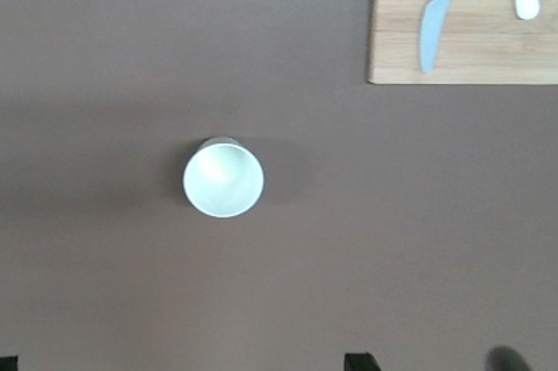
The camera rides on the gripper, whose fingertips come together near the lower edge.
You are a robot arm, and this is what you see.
left/right distance from the fingertips to the cup
(Unit: cm) Format: JSON Positive means left.
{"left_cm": -2.0}
How far forward is the cup, measured from the fingertips along where the gripper points in cm? Format: JSON
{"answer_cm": 44.0}
